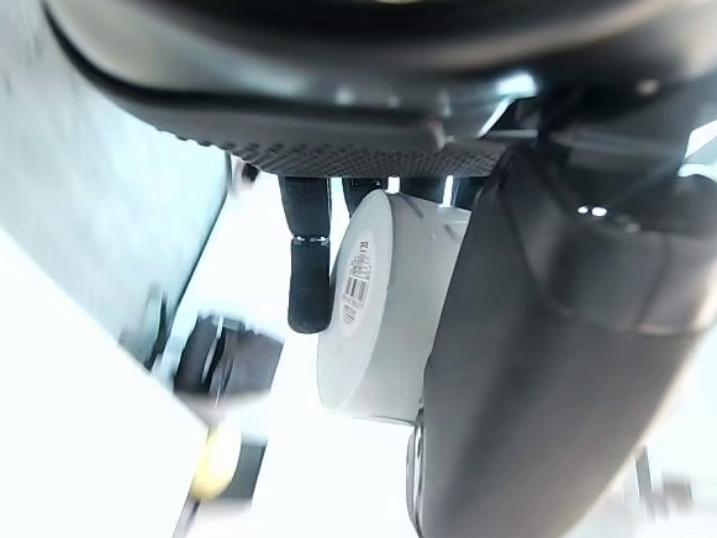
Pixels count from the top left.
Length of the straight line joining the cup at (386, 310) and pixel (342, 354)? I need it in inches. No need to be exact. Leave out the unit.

1

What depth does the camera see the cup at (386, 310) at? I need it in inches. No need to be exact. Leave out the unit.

4

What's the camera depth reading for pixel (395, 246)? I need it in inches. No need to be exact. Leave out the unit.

4

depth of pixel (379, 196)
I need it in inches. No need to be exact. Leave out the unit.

4

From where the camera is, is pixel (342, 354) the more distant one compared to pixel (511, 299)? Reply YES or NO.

YES.

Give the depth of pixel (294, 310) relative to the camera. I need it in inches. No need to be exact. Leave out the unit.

5

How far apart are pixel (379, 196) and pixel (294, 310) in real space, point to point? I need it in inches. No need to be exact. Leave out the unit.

2

